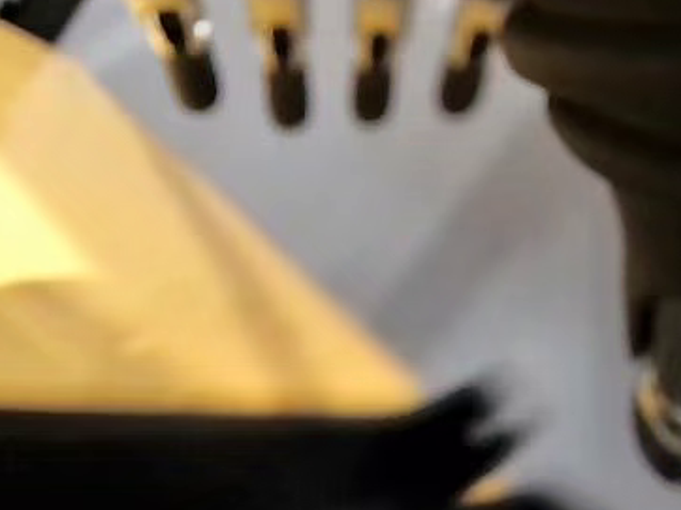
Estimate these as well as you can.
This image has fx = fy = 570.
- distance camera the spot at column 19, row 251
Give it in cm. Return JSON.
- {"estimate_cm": 14.0}
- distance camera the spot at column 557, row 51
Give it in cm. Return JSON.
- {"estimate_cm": 6.5}
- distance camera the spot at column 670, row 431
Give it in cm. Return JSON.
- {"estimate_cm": 10.5}
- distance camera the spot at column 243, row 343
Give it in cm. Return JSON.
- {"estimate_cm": 19.0}
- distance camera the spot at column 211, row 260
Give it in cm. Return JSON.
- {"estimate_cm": 24.5}
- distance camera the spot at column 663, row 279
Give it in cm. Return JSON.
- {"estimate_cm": 7.7}
